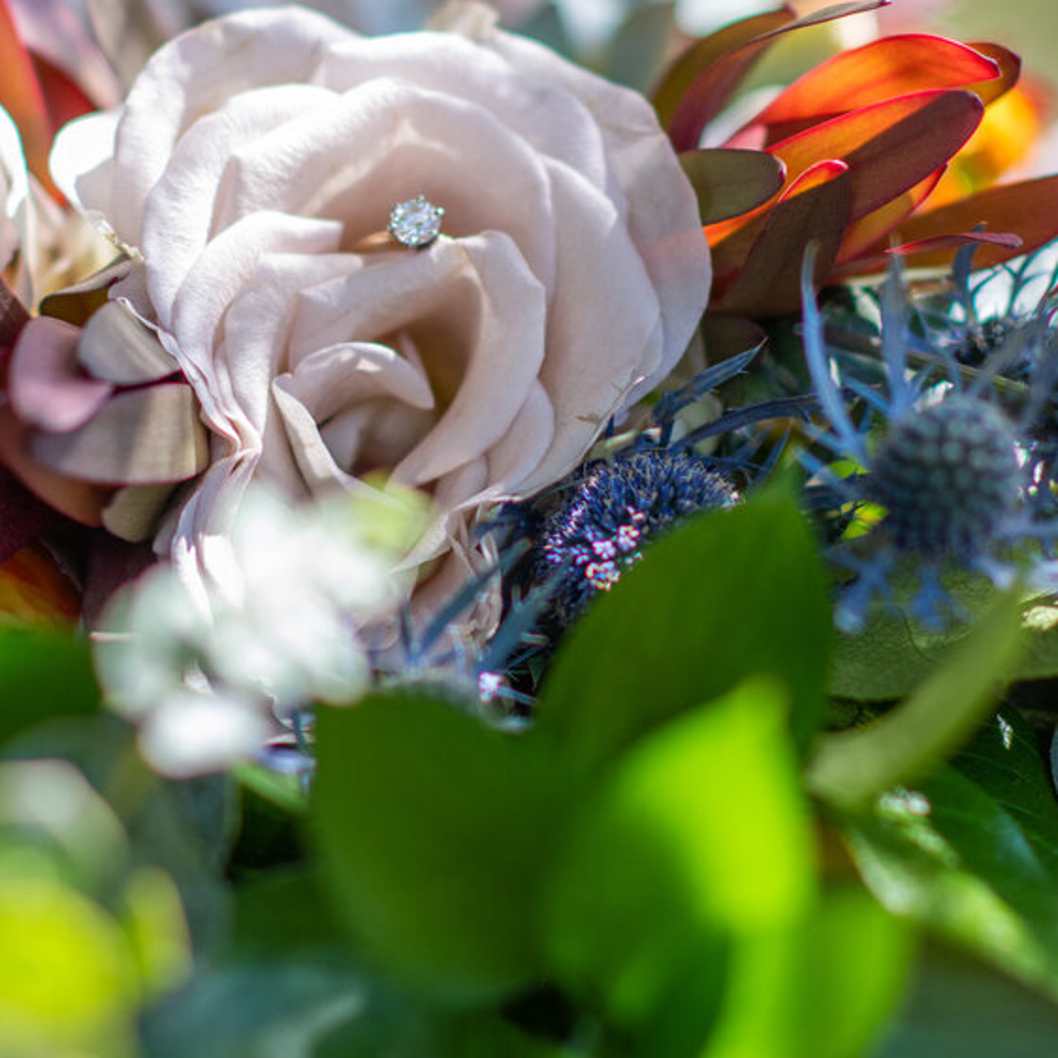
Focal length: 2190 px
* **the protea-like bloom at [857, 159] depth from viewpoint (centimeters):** 28.6
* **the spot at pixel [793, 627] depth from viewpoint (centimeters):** 23.3
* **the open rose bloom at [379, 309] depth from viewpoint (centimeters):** 28.5
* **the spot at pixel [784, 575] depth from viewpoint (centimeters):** 23.3
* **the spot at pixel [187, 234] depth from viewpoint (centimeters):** 27.6
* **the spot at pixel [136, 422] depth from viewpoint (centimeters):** 26.8
